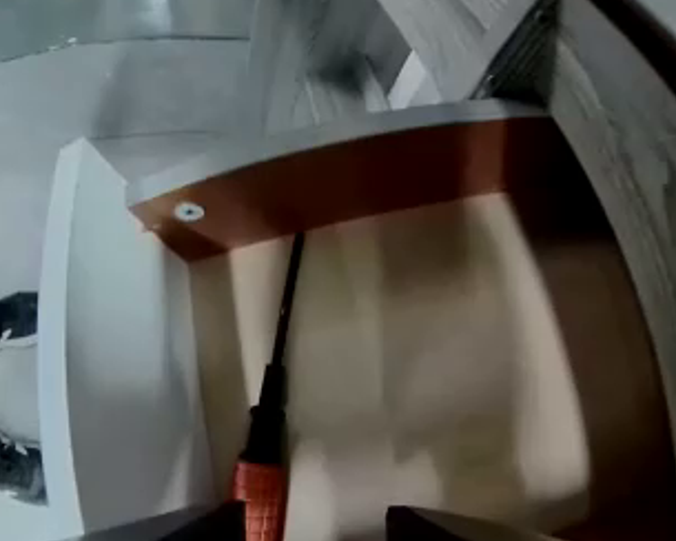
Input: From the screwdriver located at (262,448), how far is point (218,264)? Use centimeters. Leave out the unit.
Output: 8.5
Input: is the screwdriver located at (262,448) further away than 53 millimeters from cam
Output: yes
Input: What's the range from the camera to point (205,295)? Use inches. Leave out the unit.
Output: 5.7
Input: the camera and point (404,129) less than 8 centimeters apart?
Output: no
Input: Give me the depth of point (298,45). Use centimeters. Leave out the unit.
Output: 56.5
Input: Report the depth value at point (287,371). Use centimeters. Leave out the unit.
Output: 13.4
